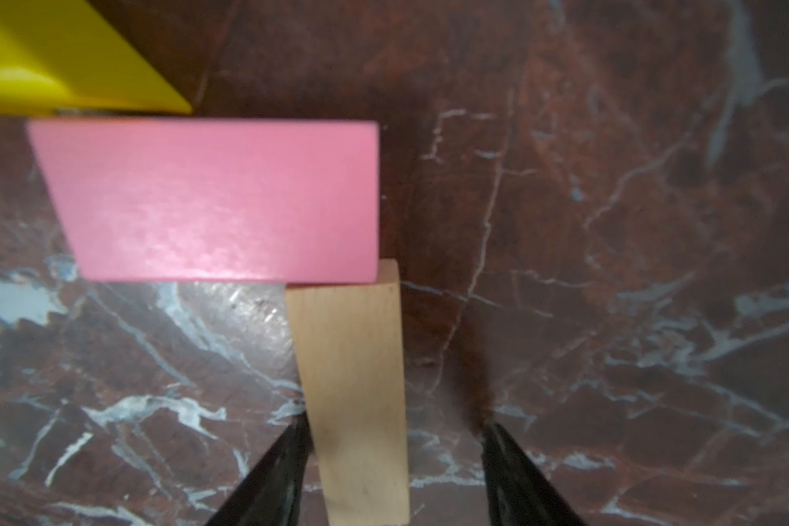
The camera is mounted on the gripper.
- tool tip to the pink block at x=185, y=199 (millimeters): 83
